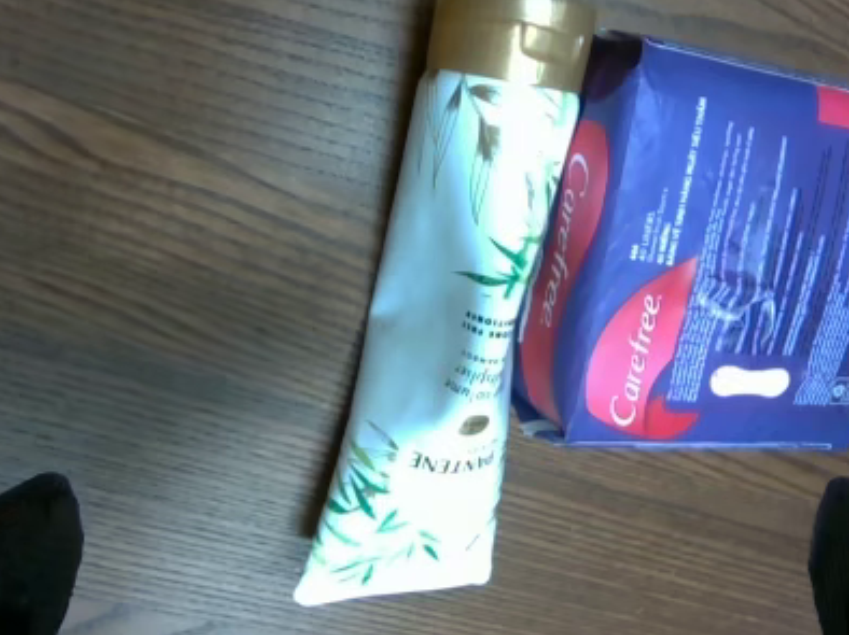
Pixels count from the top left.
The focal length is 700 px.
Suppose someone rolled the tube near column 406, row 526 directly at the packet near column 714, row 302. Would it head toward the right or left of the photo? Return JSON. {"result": "right"}
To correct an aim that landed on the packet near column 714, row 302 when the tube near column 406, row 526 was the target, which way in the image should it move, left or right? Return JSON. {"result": "left"}
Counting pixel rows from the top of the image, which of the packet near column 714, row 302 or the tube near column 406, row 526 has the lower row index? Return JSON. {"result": "the packet"}
